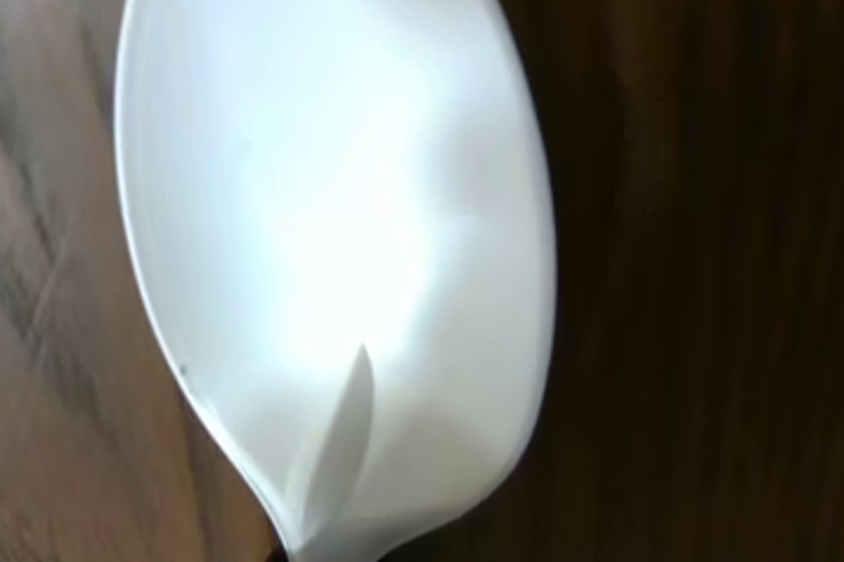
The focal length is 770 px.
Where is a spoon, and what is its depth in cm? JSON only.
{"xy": [334, 161], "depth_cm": 6.6}
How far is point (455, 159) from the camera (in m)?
0.07
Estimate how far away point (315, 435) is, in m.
0.08
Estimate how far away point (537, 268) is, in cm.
7.0
